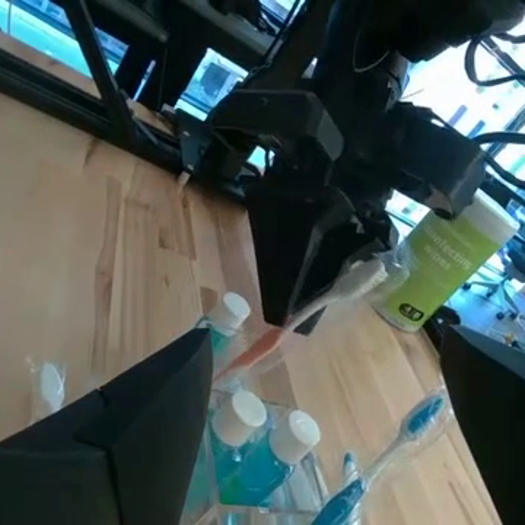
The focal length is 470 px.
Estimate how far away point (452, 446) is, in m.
0.523
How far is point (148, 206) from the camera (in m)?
0.527
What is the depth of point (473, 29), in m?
0.243
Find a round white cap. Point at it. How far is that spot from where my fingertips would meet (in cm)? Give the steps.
Where the fingertips would meet: pixel (336, 343), depth ≈ 10.9 cm
Round white cap: pixel (296, 435), depth ≈ 25.2 cm
Forward = object depth - fingertip depth = 25.2 - 10.9 = 14.3 cm
Right of the fingertips ≈ -0.7 cm
Down from the fingertips ≈ 7.4 cm
Straight-line distance = sqrt(forward^2 + right^2 + down^2) = sqrt(14.3^2 + (-0.7)^2 + 7.4^2) = 16.1 cm
